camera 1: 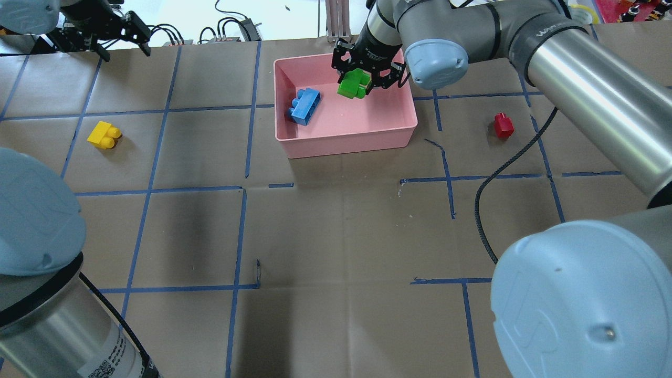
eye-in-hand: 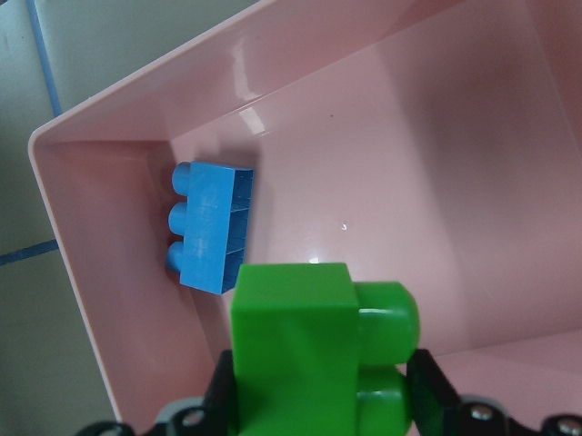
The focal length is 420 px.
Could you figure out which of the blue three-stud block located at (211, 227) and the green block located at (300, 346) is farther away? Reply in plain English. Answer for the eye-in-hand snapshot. Farther: the blue three-stud block
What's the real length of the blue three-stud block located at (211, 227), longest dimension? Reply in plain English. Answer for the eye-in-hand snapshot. It's 3.7 inches long.
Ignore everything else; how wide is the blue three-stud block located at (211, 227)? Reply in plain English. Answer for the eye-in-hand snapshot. Approximately 2.4 inches.
